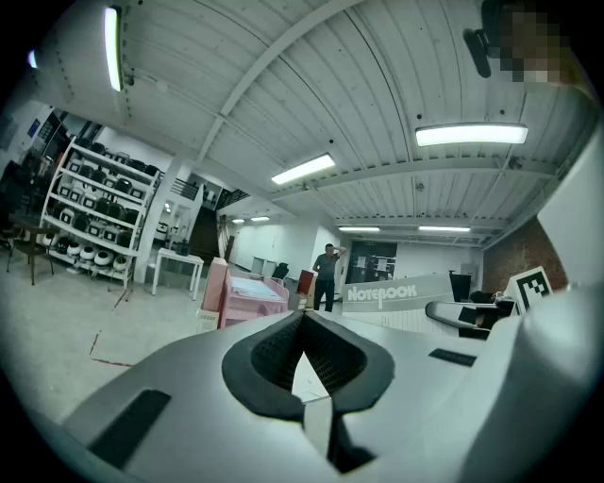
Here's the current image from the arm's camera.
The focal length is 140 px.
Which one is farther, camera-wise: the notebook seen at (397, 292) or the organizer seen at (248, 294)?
The organizer
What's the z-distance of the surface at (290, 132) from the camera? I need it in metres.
1.756 m
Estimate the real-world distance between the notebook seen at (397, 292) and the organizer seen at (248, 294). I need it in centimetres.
49.1 cm
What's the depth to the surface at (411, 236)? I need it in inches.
153.1 in
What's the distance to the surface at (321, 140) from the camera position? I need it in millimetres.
1783 mm
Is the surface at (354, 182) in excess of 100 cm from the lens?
Yep
